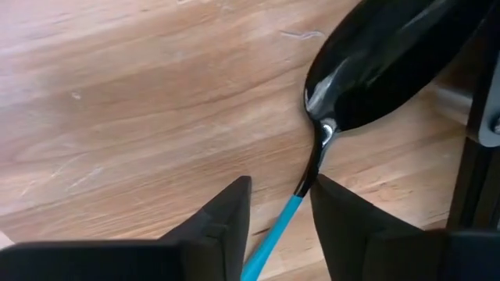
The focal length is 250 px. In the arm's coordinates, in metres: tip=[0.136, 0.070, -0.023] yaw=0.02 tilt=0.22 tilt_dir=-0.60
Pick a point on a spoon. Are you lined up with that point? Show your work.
Spoon: pixel (391, 45)
Spot straight below the gripper: (279, 184)
Offset right in the image ≈ 0.032 m
Offset up in the image ≈ 0.056 m
Image right, in the arm's axes = (cos(yaw), sin(yaw)) = (cos(0.02), sin(0.02)) = (1.000, 0.020)
Image up, in the arm's axes = (-sin(yaw), cos(yaw)) = (-0.020, 1.000)
Move = offset right × image right + offset up × image up = 0.032 × (1.000, 0.020) + 0.056 × (-0.020, 1.000) = (0.031, 0.057) m
Goal = tip + move = (0.136, 0.070) + (0.031, 0.057) = (0.167, 0.127) m
Distance to move = √(0.031² + 0.057²) = 0.065 m
Lined up (within 0.02 m)? 0.065 ≥ 0.02, so no
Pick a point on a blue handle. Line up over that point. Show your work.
Blue handle: pixel (254, 265)
Spot straight below the gripper: (279, 184)
Offset right in the image ≈ -0.012 m
Offset up in the image ≈ -0.041 m
Image right, in the arm's axes = (cos(yaw), sin(yaw)) = (cos(0.02), sin(0.02)) = (1.000, 0.020)
Image up, in the arm's axes = (-sin(yaw), cos(yaw)) = (-0.020, 1.000)
Move = offset right × image right + offset up × image up = -0.012 × (1.000, 0.020) + (-0.041) × (-0.020, 1.000) = (-0.011, -0.041) m
Goal = tip + move = (0.136, 0.070) + (-0.011, -0.041) = (0.125, 0.029) m
Distance to move = √((-0.011)² + (-0.041)²) = 0.042 m
Lined up before moving (within 0.02 m)? 0.042 ≥ 0.02, so no
